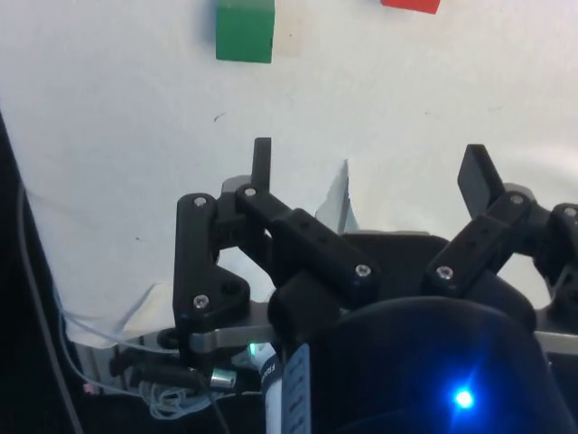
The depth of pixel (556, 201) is 27 inches.
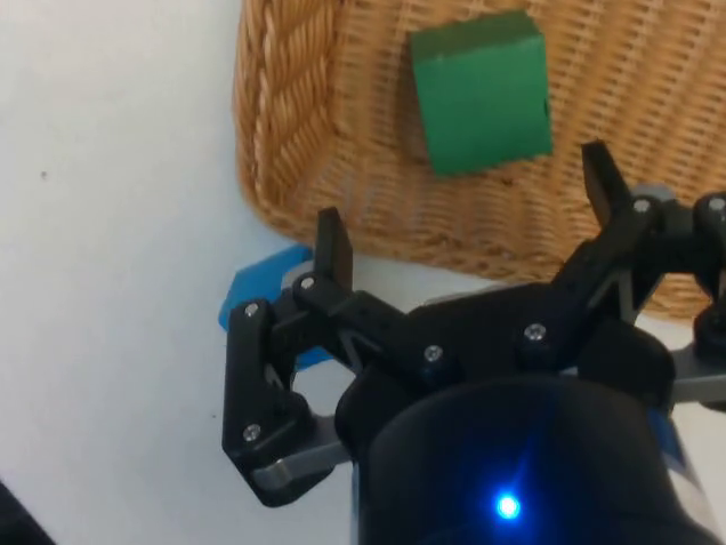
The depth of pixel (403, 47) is 13 inches.
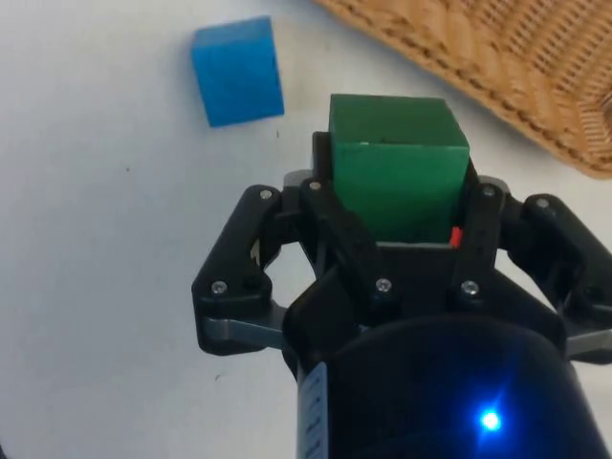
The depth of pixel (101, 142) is 16 inches.
